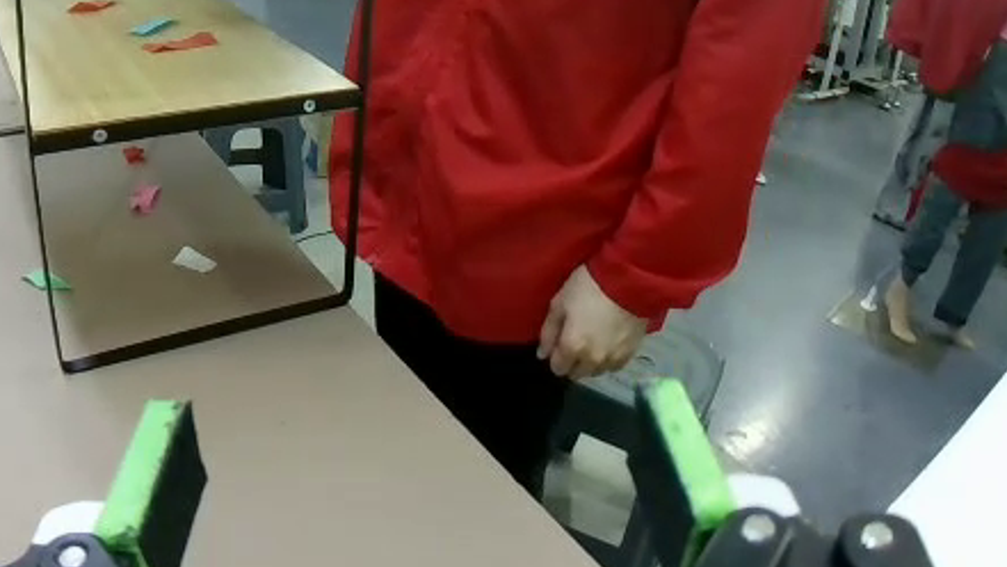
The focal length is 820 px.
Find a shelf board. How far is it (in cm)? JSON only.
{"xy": [131, 300], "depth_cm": 55.9}
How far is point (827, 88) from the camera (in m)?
4.103
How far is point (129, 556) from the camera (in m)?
0.100
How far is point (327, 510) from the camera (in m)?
0.407
